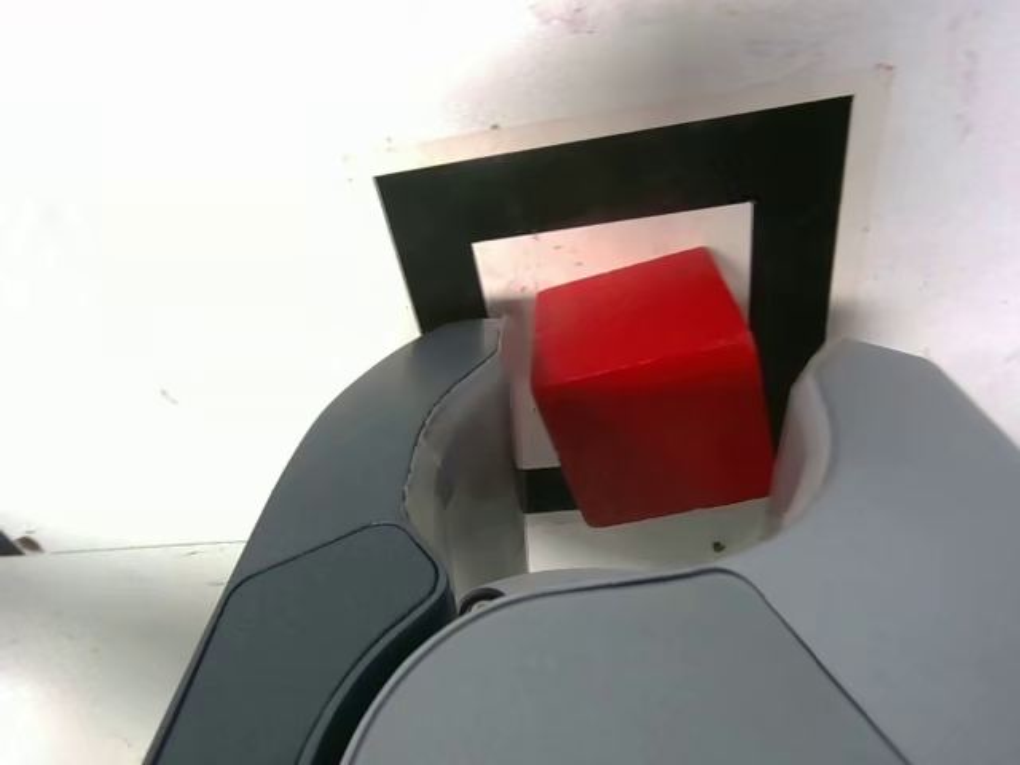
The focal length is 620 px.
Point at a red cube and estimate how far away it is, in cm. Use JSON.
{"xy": [646, 378], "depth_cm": 11.2}
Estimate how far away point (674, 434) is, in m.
0.117
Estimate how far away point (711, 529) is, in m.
0.189
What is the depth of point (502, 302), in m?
0.149
